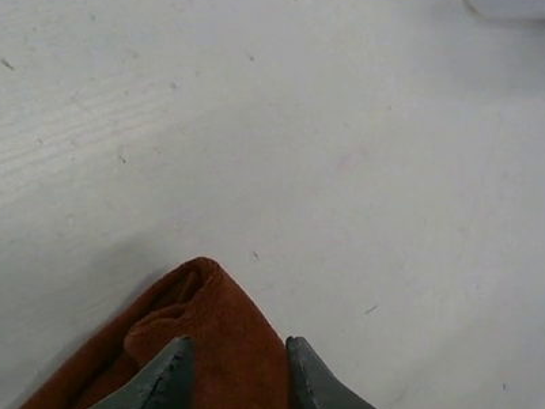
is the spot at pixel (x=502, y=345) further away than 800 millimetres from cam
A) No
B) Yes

A

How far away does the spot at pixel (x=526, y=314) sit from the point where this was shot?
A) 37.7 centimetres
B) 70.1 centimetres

A

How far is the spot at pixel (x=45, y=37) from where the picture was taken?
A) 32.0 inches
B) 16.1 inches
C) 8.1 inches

C

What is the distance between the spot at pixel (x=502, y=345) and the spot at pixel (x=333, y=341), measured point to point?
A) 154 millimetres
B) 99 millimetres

A

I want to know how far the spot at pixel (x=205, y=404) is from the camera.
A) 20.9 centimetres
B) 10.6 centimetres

A

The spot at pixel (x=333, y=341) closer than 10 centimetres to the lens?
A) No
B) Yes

A

